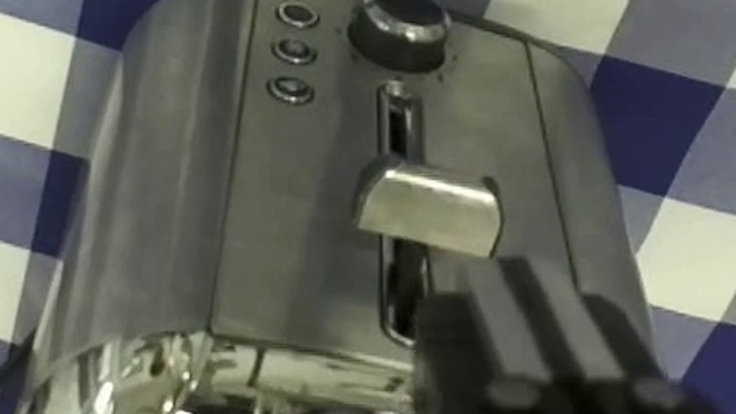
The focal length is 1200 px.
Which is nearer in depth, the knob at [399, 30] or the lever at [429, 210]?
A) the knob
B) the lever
B) the lever
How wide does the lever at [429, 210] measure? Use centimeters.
1.7 centimeters
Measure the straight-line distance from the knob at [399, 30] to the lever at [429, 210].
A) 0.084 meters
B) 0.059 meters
A) 0.084 meters
